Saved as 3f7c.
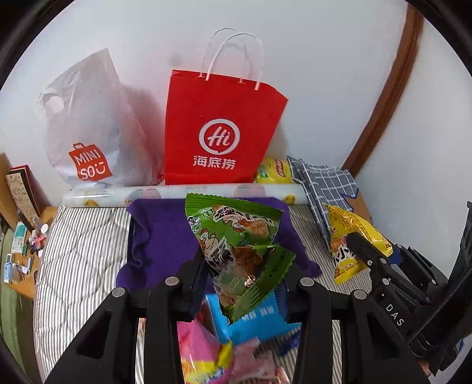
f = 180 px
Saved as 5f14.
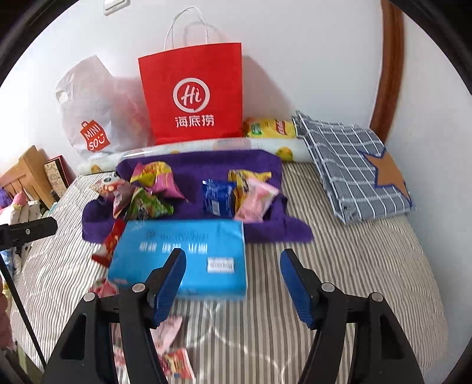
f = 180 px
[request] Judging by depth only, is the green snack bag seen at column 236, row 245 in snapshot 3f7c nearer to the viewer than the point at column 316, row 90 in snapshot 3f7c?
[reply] yep
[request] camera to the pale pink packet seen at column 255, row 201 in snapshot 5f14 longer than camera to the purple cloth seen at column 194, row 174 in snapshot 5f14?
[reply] nope
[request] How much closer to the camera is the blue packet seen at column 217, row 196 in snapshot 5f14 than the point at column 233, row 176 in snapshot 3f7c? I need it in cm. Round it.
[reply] 18 cm
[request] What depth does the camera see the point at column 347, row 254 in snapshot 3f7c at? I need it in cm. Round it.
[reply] about 16 cm
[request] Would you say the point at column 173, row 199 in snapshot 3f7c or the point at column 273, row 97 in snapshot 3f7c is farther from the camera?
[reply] the point at column 173, row 199 in snapshot 3f7c
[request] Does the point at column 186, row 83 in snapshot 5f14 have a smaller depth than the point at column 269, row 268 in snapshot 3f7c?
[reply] nope
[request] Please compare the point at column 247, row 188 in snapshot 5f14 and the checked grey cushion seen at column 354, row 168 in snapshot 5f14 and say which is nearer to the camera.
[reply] the point at column 247, row 188 in snapshot 5f14
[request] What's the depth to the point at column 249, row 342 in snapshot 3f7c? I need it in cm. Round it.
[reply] about 18 cm
